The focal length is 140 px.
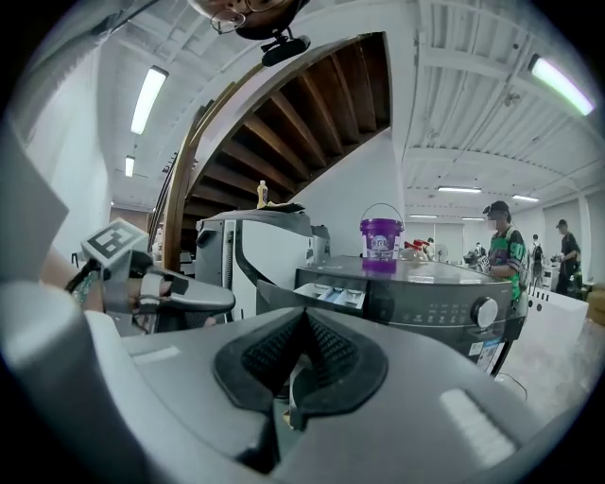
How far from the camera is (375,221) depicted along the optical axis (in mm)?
479

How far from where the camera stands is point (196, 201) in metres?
1.330

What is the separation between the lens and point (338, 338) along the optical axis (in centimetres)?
7.1

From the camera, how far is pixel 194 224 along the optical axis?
1.490 metres

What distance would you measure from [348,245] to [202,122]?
6.815 feet

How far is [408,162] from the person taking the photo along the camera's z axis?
2.122 m

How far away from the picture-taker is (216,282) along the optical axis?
0.647m

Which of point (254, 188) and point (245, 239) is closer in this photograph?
point (245, 239)

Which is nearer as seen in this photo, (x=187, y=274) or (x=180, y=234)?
(x=180, y=234)

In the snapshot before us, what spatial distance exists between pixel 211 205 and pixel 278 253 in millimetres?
1411

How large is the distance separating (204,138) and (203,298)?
67.74 inches

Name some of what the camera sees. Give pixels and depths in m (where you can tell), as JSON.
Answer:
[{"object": "purple bucket", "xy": [380, 239], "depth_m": 0.472}, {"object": "open drawer", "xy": [331, 296]}]

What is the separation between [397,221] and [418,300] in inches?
11.97

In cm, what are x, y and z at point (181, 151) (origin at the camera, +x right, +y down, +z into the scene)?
(-117.5, -81.5, 98.7)

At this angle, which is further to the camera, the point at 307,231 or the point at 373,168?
the point at 373,168

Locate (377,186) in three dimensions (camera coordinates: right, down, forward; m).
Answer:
(0.875, -0.610, 1.570)

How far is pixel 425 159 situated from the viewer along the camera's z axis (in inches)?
76.10

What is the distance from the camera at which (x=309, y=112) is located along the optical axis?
1.043 m
